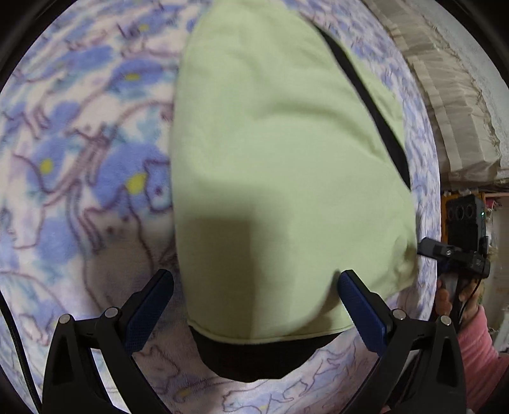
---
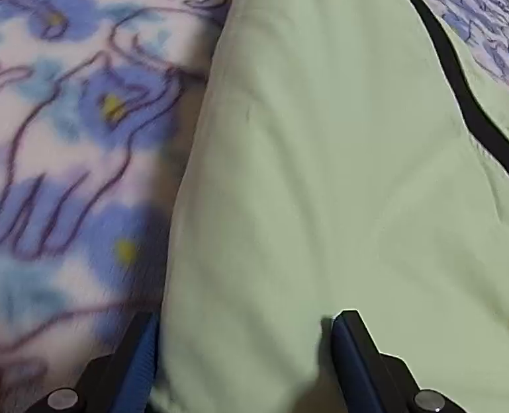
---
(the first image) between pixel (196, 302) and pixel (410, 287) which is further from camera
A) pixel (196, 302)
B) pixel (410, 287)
B

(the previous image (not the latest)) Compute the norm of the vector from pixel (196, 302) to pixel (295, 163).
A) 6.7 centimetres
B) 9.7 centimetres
B

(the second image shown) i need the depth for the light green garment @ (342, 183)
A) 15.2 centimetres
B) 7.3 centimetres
A

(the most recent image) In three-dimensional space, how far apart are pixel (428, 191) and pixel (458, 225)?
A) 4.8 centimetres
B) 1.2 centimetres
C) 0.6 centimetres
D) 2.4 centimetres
D

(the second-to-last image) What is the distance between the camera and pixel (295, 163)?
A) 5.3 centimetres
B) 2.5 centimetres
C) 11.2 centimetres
C

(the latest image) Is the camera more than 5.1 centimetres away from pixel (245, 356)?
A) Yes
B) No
A

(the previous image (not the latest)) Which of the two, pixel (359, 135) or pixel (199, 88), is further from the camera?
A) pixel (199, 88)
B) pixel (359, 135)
B

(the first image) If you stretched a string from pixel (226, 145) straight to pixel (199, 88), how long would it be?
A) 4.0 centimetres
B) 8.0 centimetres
A

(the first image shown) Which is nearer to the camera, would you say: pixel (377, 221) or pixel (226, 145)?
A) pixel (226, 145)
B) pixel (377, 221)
A

